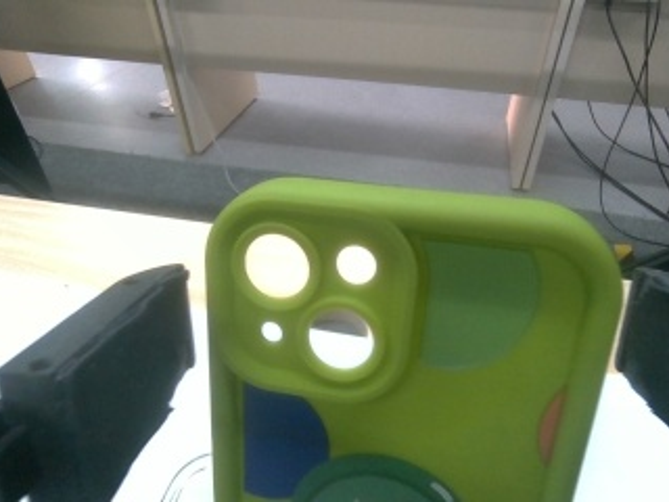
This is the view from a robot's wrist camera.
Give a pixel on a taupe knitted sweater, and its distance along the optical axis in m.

I don't see a taupe knitted sweater.

Point to the green phone case, then give the depth in m.

(410, 354), 0.09 m

